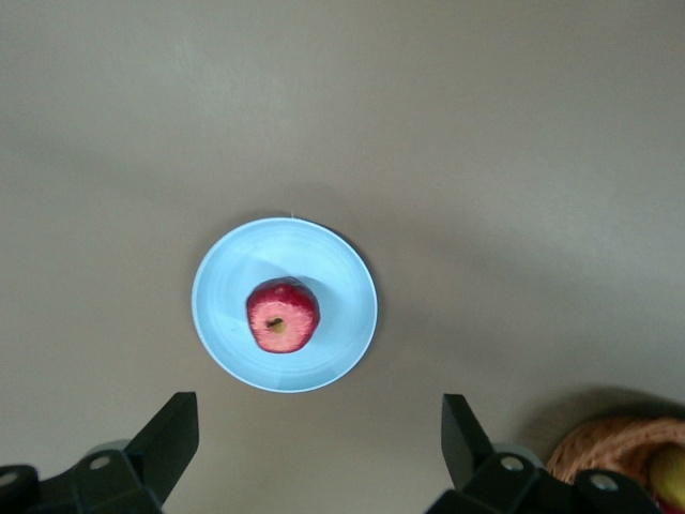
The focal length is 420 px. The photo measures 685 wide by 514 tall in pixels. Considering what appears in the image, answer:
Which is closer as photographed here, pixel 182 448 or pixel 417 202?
pixel 182 448

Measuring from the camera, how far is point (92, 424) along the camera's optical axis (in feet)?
1.676

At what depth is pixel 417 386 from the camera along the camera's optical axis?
495 mm

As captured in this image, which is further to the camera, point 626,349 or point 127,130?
point 626,349

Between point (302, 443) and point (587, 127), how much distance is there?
0.482 metres

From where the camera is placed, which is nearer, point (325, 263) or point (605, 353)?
point (325, 263)

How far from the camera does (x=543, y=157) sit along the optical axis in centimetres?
43.0

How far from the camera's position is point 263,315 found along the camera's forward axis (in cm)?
38.3

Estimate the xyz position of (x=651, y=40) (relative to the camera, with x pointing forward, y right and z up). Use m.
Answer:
(0.402, 0.298, 0.216)

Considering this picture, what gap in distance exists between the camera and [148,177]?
436 millimetres

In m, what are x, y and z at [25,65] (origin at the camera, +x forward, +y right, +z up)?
(0.410, -0.319, 0.195)

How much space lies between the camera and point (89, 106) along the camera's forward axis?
419mm

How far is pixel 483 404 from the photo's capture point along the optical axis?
0.501 m

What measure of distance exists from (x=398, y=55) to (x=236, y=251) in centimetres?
25.9

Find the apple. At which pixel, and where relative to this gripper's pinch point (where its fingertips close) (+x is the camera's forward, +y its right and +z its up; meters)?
(284,315), offset (0.218, -0.047, 0.013)

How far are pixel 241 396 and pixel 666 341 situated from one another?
1.657 feet

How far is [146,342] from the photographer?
48.3cm

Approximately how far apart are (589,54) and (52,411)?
72.3cm
